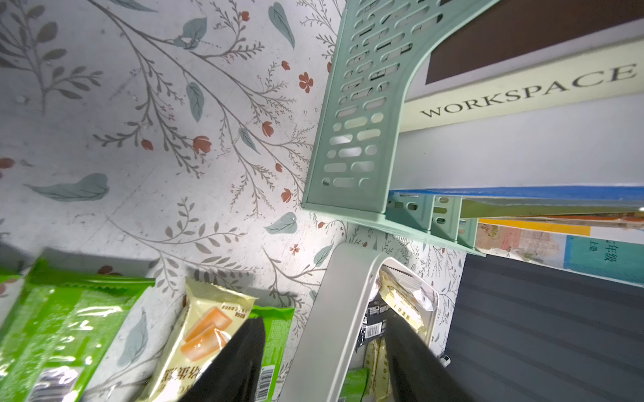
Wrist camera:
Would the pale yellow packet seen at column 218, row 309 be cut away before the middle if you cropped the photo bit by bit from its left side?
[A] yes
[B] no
[A]

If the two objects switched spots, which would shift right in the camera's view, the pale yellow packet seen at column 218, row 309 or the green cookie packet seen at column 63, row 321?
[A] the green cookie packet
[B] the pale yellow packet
[A]

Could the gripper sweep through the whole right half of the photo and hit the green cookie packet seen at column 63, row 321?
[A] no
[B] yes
[A]

